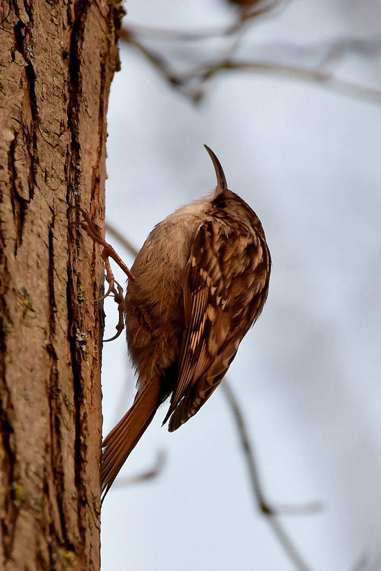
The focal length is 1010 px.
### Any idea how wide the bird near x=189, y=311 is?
approx. 3.8 cm

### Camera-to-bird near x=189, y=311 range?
approx. 31.2 cm

